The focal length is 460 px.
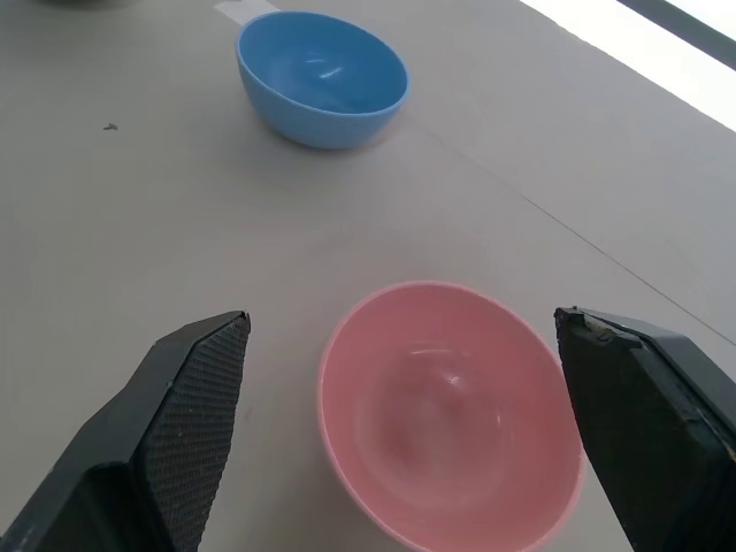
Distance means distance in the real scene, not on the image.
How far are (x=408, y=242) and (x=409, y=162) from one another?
3.41 inches

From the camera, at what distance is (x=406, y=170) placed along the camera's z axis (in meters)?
0.38

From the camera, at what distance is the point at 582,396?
88 millimetres

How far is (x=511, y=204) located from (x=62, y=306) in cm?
33.5

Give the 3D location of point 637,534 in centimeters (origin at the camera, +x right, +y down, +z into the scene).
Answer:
(4.4, 4.1, 7.1)

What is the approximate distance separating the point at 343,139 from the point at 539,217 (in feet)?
0.61

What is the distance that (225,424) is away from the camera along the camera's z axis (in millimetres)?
87

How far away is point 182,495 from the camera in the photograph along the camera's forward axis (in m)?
0.07

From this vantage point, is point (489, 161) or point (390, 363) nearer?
point (390, 363)

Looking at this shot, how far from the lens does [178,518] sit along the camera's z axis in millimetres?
66

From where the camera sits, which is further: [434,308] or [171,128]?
[171,128]

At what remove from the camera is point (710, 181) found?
0.51 meters

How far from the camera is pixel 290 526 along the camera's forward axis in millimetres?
212

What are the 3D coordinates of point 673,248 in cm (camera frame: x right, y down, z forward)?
(29.0, -2.5, 41.8)

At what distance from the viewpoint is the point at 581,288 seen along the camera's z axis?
0.36 meters

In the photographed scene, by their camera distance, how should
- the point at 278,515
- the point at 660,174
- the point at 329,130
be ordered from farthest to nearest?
1. the point at 660,174
2. the point at 329,130
3. the point at 278,515

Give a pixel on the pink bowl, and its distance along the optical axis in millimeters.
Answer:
[447,412], 249 millimeters

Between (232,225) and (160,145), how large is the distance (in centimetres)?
8.8
